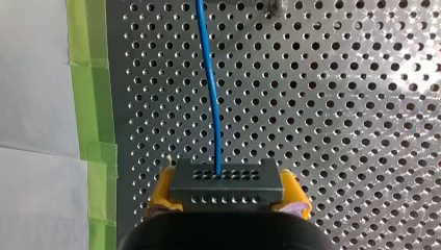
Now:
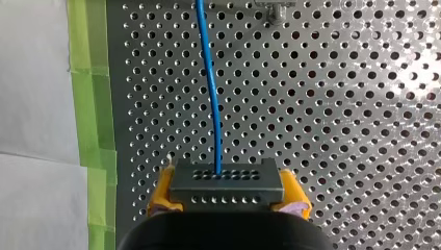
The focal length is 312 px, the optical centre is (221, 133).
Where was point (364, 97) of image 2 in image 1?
[366, 89]
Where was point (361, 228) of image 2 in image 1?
[363, 221]
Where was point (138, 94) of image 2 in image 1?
[138, 86]
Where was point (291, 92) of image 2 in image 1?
[293, 84]
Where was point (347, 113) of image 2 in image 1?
[350, 105]
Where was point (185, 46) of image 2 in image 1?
[185, 38]
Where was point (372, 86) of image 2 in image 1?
[375, 78]
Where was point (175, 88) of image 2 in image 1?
[175, 80]
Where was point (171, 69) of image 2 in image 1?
[171, 61]
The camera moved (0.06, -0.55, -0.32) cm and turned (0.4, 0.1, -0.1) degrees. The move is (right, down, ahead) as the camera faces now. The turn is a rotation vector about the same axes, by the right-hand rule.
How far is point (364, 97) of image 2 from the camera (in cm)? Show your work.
In image 1: (366, 89)
Lens distortion: small
With the camera's turn undone = (366, 89) rotated by (-0.4, -0.1, 0.1) degrees = (365, 92)
Parallax in y = 92 - 97 = -5 px, too small to triangulate
Depth by eye ≈ 33.5 cm
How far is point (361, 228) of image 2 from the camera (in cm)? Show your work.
In image 1: (363, 221)
Lens distortion: small
With the camera's turn undone = (363, 221) rotated by (-0.4, -0.1, 0.1) degrees = (362, 224)
Parallax in y = 224 - 228 = -4 px, too small to triangulate
Depth by eye ≈ 36.7 cm
